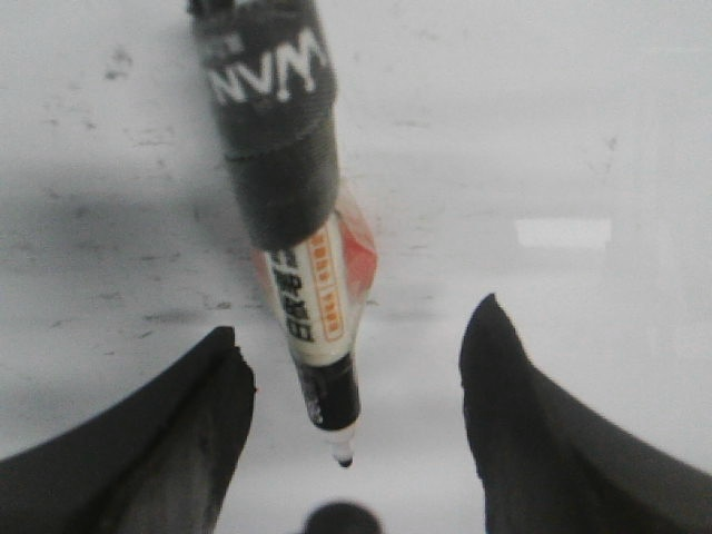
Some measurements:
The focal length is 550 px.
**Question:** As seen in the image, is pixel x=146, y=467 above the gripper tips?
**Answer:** No.

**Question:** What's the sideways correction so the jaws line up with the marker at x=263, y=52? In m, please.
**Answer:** Left by 0.013 m.

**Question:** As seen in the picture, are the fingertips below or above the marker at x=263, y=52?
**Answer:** Below.

